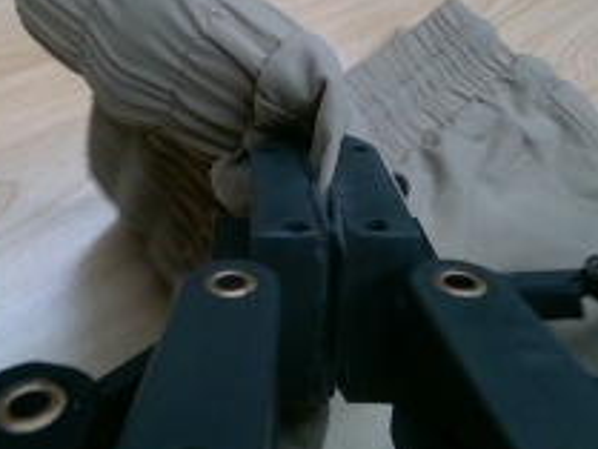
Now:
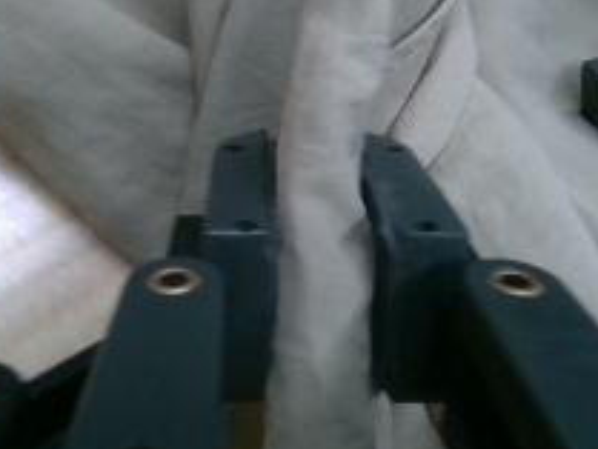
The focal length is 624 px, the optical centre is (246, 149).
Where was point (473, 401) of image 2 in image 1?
on the gripper
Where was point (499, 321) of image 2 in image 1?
on the gripper
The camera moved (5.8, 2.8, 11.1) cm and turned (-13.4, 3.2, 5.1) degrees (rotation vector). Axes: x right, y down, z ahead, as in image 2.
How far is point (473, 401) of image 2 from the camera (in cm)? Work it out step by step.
Match in image 1: it moves with the camera, so can't triangulate
Estimated depth ≈ 6.9 cm
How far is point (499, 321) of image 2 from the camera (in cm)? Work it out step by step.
Match in image 1: it moves with the camera, so can't triangulate
Estimated depth ≈ 6.3 cm
